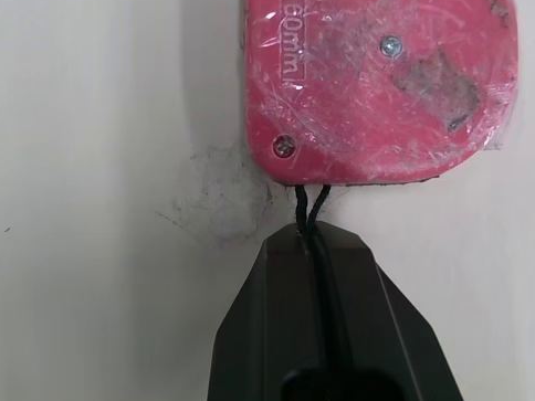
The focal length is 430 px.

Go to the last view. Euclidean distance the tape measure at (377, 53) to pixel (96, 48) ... 2.6 inches.
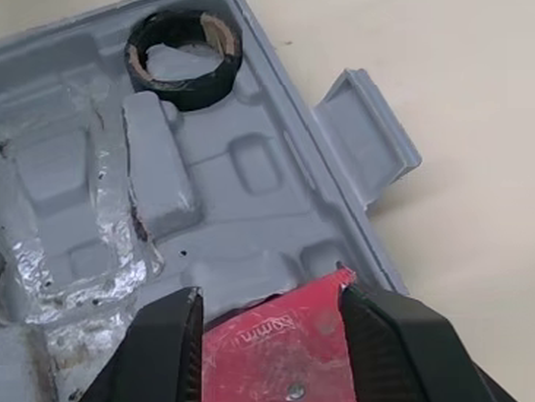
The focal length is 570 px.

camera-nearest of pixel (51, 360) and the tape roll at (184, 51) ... Pixel (51, 360).
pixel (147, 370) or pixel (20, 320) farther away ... Pixel (20, 320).
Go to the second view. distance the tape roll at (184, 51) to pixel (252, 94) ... 1.5 inches.
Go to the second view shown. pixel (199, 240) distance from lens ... 7.2 inches.
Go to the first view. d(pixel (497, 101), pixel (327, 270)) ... 2.1 inches.
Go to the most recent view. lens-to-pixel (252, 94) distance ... 8.4 inches.
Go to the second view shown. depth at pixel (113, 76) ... 9.0 inches.
